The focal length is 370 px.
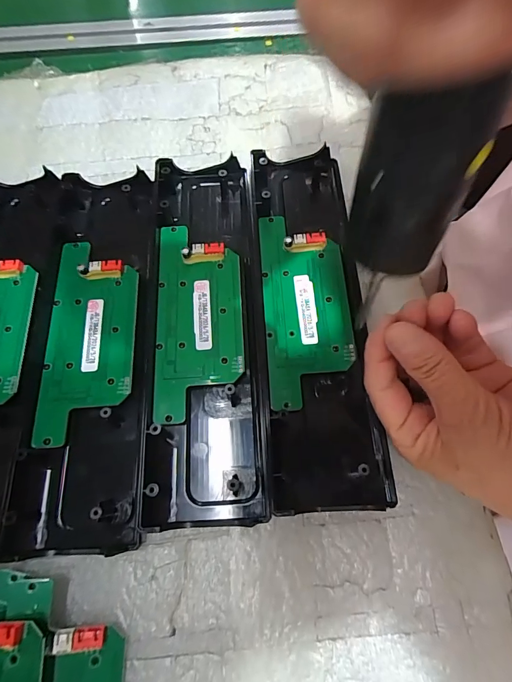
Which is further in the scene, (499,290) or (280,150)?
(280,150)

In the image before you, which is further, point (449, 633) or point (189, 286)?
point (189, 286)

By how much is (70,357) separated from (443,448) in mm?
213

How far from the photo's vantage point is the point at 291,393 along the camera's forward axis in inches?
8.60

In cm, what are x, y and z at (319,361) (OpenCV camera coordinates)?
(3.9, 1.2, 22.5)

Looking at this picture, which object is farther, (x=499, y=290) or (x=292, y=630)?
(x=499, y=290)

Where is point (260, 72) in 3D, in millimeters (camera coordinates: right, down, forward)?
(4, -246, 335)

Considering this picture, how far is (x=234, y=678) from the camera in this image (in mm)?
177

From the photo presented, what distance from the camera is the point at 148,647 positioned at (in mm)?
181

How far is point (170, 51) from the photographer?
362 millimetres

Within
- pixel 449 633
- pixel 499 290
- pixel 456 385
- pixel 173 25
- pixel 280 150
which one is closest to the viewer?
pixel 456 385

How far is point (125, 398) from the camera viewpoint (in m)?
0.217

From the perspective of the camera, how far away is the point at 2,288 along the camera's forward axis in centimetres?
24.5

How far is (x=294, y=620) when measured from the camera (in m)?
0.186

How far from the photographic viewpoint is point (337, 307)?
0.237 m

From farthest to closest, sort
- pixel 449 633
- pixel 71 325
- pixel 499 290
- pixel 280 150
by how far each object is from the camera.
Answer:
pixel 280 150, pixel 71 325, pixel 499 290, pixel 449 633

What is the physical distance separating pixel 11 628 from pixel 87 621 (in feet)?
0.119

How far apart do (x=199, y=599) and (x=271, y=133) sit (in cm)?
33.2

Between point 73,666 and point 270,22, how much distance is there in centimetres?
52.7

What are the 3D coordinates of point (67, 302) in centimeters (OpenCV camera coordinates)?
(-12.4, -2.5, 24.2)

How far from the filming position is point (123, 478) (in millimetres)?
208

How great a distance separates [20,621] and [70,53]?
1.522 ft

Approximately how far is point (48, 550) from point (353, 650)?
16.2 centimetres
